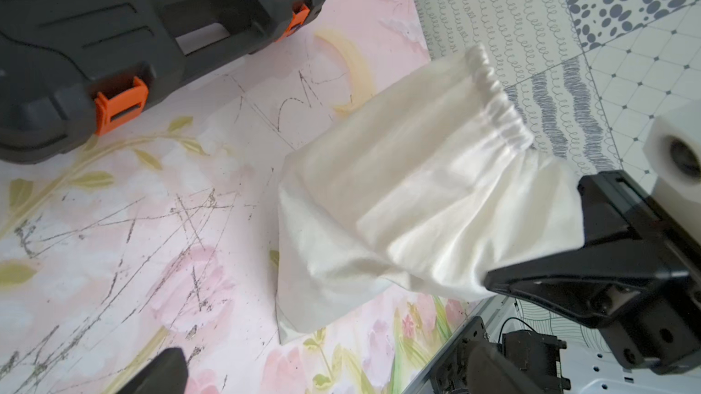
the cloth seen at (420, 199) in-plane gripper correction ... right 5.5 cm, up 0.0 cm
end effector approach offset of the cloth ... 9.9 cm
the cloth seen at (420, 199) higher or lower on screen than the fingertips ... higher
